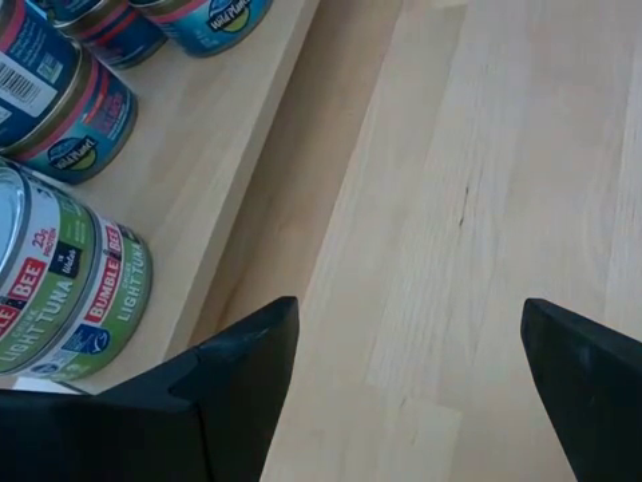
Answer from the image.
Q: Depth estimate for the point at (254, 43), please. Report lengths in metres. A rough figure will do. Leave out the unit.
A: 0.27
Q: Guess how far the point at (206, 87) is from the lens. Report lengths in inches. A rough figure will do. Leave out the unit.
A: 11
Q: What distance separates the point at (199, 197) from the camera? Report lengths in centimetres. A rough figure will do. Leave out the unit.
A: 24
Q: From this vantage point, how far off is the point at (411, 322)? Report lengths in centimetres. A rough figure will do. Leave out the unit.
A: 20
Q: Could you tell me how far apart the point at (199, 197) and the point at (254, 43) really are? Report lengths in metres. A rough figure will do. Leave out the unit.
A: 0.11
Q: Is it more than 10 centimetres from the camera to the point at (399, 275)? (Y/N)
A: Y
